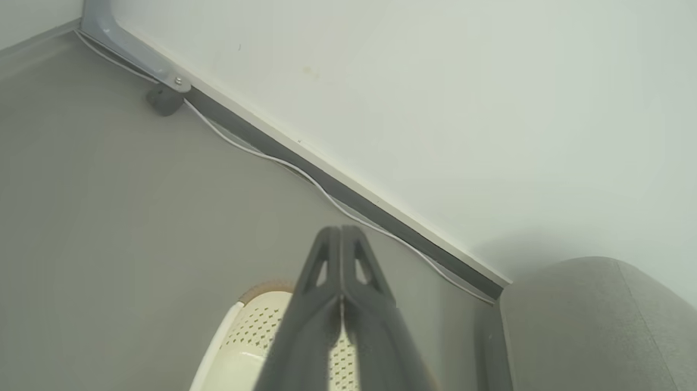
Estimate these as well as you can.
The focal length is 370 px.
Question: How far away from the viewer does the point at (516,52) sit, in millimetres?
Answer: 591 millimetres

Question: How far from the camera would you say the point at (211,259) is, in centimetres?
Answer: 59 centimetres

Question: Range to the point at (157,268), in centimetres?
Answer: 53 centimetres

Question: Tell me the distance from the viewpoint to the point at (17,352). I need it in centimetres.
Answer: 38 centimetres

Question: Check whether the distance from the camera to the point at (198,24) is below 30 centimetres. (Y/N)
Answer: N

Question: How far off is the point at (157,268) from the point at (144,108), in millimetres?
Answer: 339 millimetres

